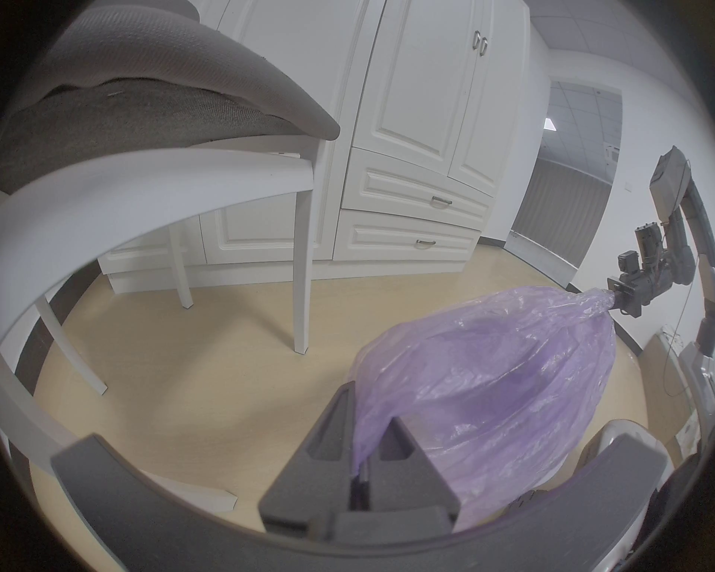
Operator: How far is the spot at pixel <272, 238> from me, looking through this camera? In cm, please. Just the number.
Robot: 53.3
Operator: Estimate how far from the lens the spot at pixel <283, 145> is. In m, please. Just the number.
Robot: 0.209
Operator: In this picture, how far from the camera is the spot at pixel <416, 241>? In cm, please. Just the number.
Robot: 76.2
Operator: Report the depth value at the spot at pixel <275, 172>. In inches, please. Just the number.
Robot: 6.0
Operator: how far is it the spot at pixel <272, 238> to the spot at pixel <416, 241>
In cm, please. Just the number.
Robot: 54.5
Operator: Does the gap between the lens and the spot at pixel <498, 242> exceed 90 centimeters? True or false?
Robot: True.
